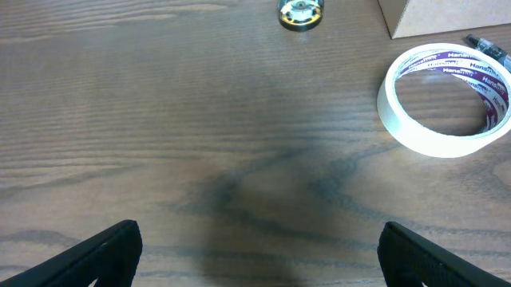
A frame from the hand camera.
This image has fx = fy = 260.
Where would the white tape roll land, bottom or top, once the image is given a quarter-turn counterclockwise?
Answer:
top
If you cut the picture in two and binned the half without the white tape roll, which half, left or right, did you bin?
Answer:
left
